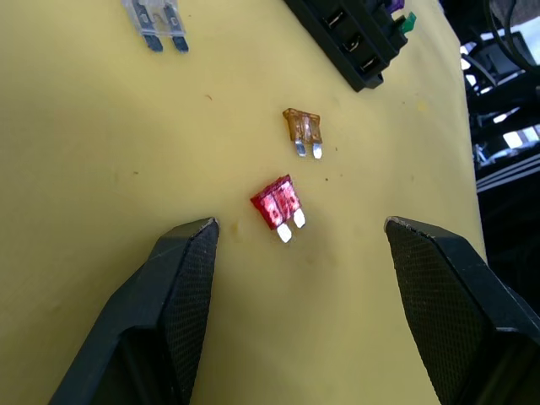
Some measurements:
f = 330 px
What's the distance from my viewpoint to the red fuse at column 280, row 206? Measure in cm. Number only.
11.2
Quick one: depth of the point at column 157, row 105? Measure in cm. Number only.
9.9
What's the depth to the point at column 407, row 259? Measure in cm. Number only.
8.5
